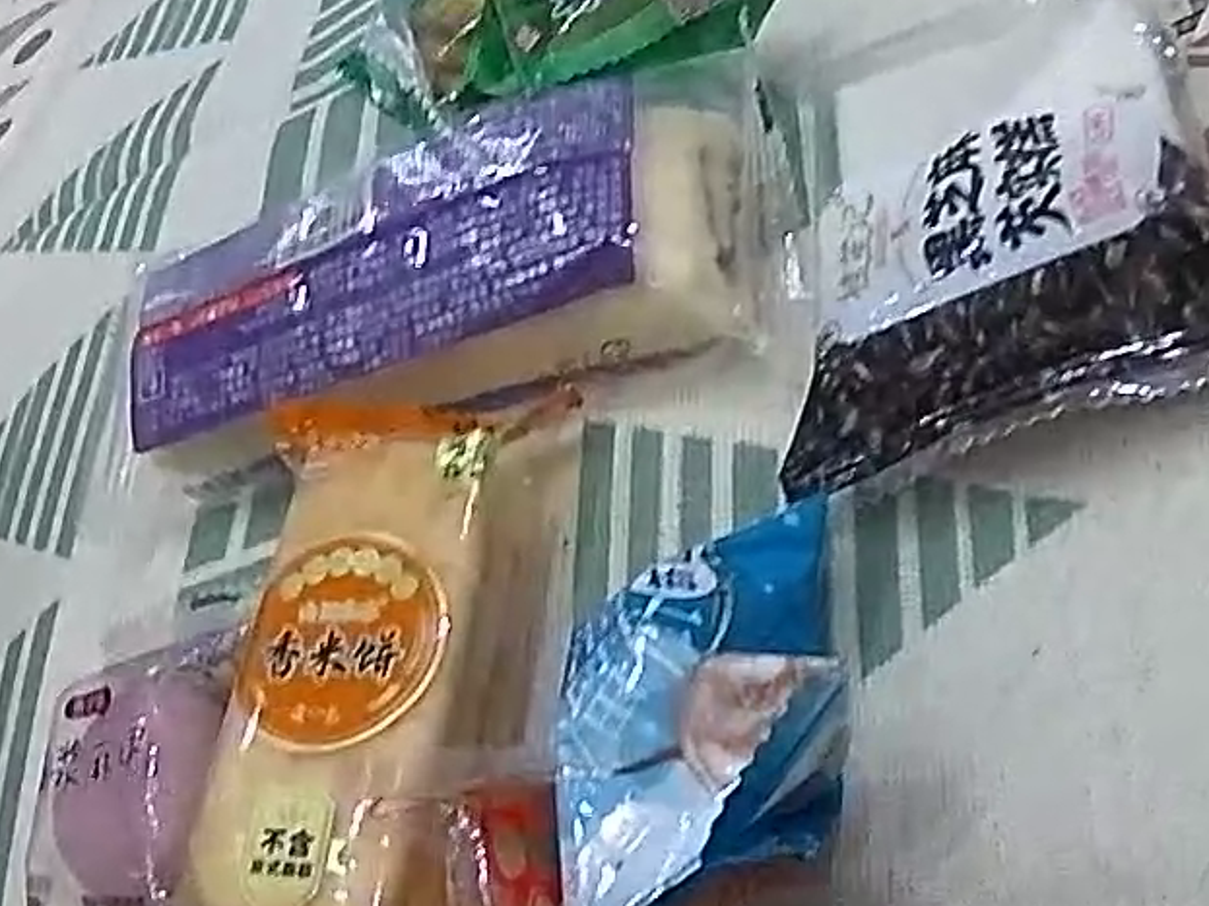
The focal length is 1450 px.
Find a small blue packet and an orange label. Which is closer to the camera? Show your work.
Small blue packet: at (695, 738), depth ~ 14.8 cm
Orange label: at (336, 738), depth ~ 18.0 cm
Depths: 14.8 < 18.0
Answer: small blue packet
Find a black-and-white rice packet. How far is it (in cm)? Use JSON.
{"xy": [1025, 253], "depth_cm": 15.3}
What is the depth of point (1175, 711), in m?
0.15
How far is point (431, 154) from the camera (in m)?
0.22
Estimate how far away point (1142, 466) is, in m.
0.16
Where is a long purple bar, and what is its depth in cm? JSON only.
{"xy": [424, 291], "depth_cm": 21.0}
